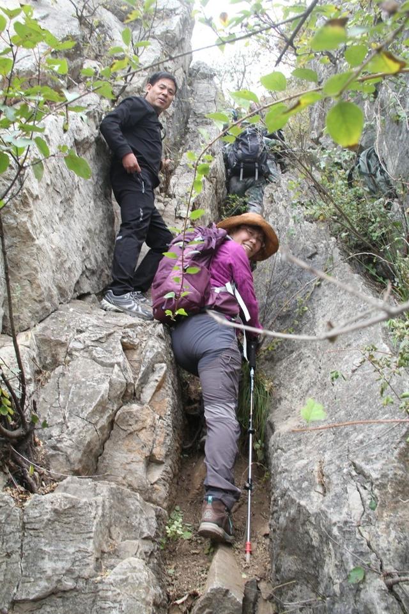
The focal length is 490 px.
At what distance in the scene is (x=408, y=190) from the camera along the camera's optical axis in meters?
4.91

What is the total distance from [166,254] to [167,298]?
97cm

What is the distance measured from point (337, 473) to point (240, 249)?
2467mm

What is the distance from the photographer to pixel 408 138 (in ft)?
17.0

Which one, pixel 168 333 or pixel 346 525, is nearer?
pixel 346 525

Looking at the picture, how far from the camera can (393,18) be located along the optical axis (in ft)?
4.97

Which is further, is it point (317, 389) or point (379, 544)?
point (317, 389)

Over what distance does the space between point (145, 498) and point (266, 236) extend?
3.28m

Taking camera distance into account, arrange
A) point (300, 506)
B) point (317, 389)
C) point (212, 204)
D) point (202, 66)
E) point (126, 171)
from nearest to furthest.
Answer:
point (300, 506), point (317, 389), point (126, 171), point (212, 204), point (202, 66)

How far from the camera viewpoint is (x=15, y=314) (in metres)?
4.14

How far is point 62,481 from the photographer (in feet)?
11.0

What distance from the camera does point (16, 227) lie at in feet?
13.8

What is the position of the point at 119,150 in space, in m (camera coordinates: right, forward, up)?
(-0.94, 5.43, 1.72)

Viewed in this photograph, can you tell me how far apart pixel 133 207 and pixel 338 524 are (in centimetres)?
377

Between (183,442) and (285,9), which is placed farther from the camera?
(183,442)

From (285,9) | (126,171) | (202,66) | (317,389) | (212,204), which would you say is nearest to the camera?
(285,9)

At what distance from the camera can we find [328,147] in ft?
26.8

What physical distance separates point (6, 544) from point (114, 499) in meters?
0.75

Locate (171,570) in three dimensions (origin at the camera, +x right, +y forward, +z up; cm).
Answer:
(-24, 357, -190)

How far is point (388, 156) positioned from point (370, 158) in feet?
1.48

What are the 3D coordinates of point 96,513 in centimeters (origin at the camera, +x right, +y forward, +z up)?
(-69, 317, -132)

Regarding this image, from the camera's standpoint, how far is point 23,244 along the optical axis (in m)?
4.25

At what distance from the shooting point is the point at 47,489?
10.7 ft
